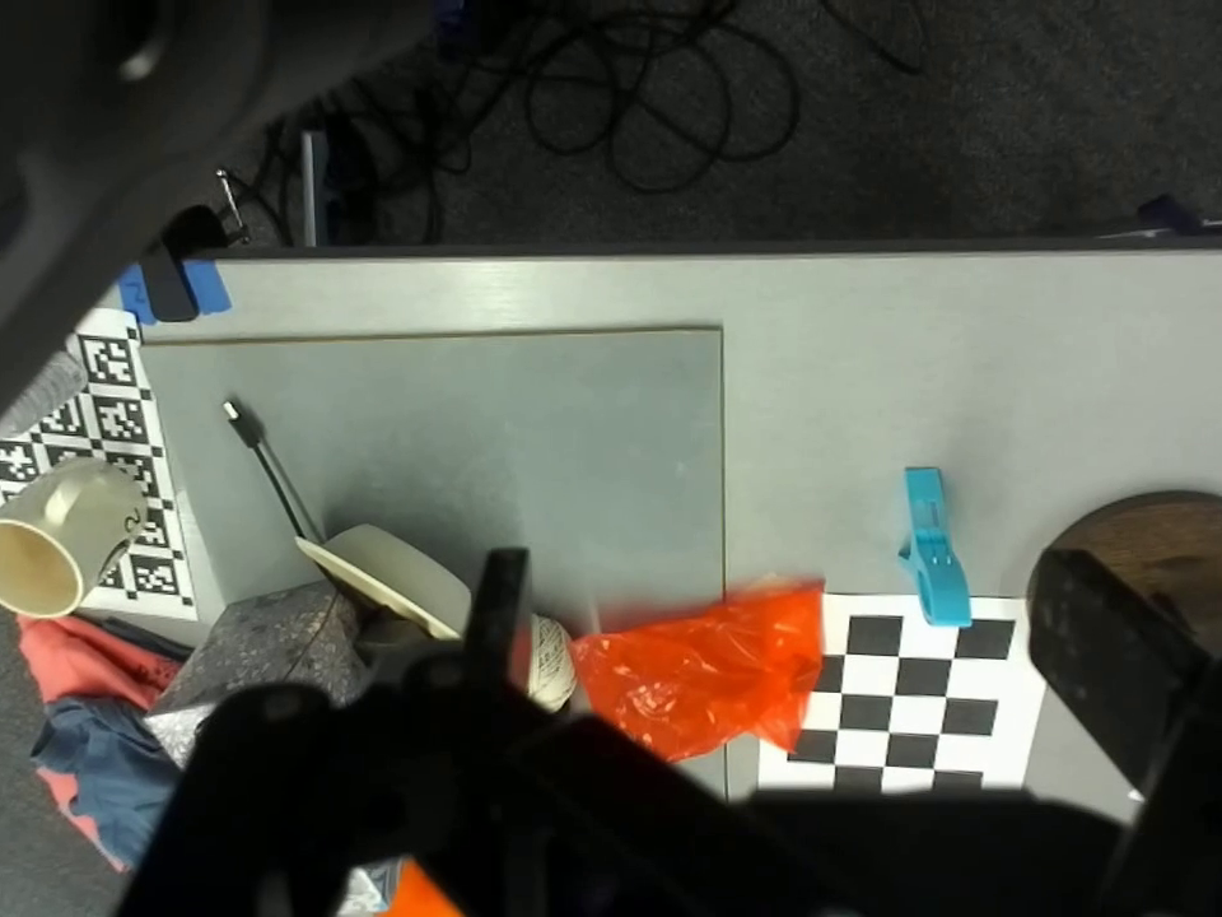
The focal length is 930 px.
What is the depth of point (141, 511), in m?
0.756
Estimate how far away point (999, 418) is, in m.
0.620
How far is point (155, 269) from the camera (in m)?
0.639
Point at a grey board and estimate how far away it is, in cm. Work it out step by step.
Location: (533, 441)
Endpoints: (187, 490), (720, 475)
Size in the image = sqrt((720 - 187)**2 + (490 - 475)**2) = 533 px
Real size ~ 42.0 cm
Distance = focal length * real size / size in the image = 930 * 42.0 / 533 = 73.3 cm
